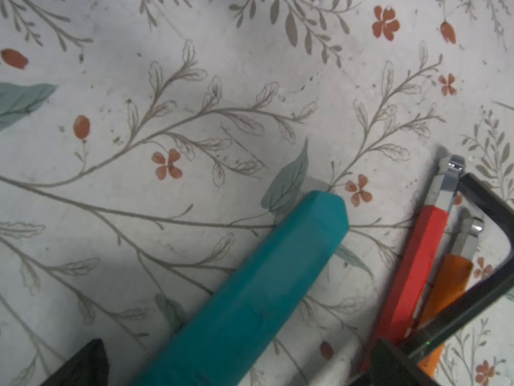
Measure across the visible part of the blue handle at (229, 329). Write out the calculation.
Real size ~ 2.6 cm
Endpoints: (204, 307), (258, 356)
Size in pixels = sqrt((258 - 204)**2 + (356 - 307)**2) = 73 px
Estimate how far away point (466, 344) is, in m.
0.138
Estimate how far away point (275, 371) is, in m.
0.114
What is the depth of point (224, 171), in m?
0.112
